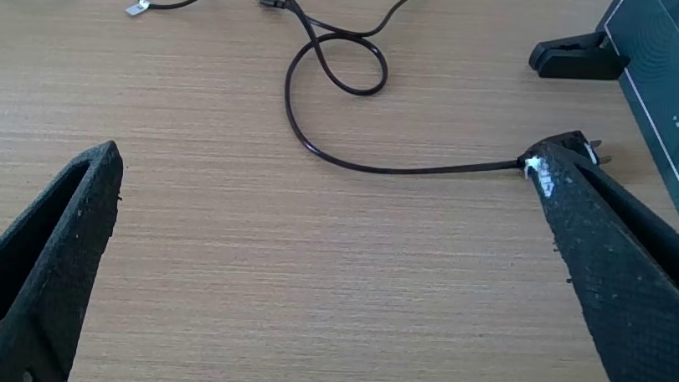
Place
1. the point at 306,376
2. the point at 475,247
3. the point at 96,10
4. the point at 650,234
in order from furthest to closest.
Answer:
the point at 96,10, the point at 475,247, the point at 306,376, the point at 650,234

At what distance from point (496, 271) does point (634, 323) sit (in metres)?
0.219

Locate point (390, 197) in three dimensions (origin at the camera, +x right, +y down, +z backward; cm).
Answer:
(2.9, 0.3, -32.3)

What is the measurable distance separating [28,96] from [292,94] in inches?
6.86

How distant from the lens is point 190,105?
0.344 meters

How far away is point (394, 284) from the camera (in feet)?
0.958

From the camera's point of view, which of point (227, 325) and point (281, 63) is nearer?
point (227, 325)

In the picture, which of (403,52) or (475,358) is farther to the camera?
(403,52)

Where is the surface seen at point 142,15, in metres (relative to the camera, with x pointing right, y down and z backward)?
(-0.148, -0.132, -0.388)

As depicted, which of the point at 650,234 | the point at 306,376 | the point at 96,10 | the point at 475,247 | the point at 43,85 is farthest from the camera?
the point at 96,10

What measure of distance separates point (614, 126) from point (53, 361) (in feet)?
1.251

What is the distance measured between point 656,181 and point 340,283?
0.216 m

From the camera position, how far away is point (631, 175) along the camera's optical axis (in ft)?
1.167

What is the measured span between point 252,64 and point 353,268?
0.166 m

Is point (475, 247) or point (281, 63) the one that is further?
point (281, 63)

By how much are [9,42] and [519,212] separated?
1.185 feet

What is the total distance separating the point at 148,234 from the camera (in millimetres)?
289

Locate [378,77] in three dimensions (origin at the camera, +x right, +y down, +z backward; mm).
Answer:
(26, -79, -376)

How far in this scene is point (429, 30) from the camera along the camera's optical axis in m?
0.412

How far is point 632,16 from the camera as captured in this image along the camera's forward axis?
391mm

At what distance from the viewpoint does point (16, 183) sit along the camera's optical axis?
296 mm

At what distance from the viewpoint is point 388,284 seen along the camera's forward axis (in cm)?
29.2

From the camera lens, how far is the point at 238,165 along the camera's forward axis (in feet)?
1.057
